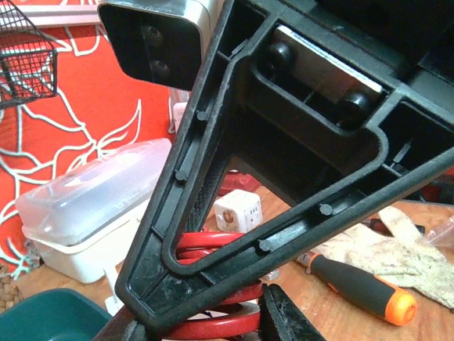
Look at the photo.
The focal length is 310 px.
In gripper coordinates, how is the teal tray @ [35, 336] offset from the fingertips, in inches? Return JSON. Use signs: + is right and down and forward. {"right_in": -8.0, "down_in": 9.1, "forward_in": 6.6}
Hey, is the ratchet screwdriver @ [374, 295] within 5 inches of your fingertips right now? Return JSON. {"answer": false}
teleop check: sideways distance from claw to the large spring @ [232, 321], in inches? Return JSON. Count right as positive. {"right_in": 0.2}
